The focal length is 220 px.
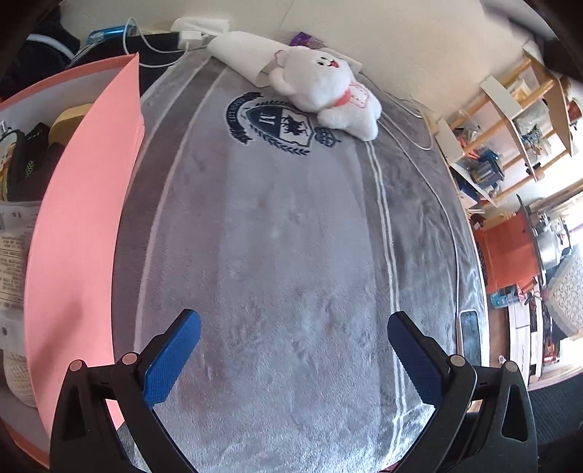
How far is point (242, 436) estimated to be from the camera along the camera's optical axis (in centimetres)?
15.8

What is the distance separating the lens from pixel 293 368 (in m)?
0.207

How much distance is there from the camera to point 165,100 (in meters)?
0.257

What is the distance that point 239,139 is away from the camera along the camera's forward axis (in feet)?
0.926

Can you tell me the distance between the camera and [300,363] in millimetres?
211

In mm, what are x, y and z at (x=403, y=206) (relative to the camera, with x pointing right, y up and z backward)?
(197, 70, -360)

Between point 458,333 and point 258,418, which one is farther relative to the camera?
point 458,333

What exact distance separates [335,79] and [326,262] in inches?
11.77

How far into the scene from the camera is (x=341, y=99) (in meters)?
0.322

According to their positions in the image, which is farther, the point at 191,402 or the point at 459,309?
the point at 459,309

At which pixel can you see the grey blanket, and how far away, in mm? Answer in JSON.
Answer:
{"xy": [291, 237], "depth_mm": 260}

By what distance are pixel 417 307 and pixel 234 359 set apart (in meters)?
0.269

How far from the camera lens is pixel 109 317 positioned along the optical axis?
15.7cm

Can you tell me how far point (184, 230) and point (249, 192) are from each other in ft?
0.295

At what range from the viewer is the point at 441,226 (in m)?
0.392

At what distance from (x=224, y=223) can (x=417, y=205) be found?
0.350 meters

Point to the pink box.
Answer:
(84,218)

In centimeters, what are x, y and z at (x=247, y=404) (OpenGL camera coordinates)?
(-4.3, -15.4, -17.6)

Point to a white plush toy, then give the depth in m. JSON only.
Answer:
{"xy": [328, 91], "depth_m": 0.303}

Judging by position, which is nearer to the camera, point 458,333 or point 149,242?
point 149,242
